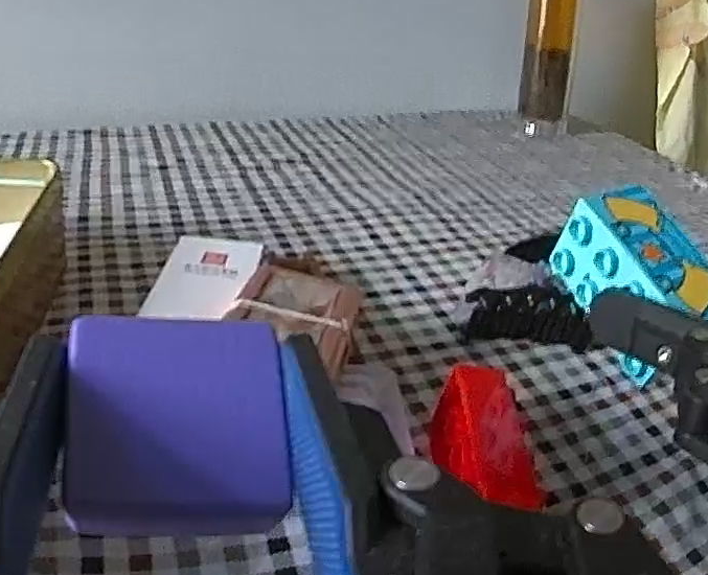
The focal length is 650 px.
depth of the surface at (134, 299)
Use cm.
Roughly 28.3cm from the viewpoint.
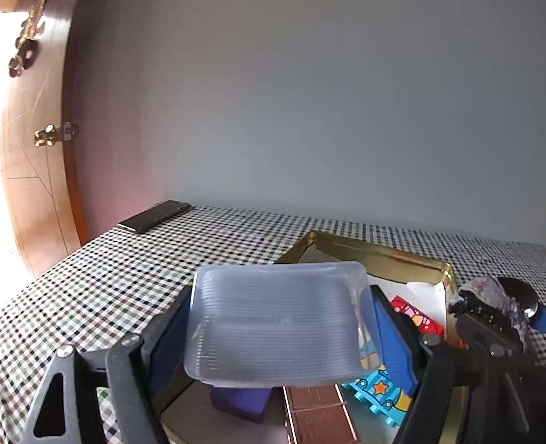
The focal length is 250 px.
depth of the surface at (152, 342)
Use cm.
Roughly 7.1cm from the viewpoint.
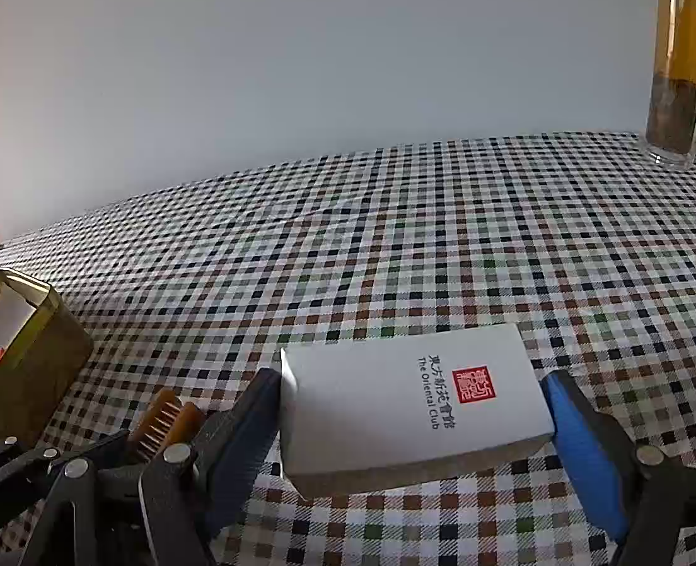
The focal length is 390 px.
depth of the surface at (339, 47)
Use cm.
Roughly 30.7cm from the viewpoint.
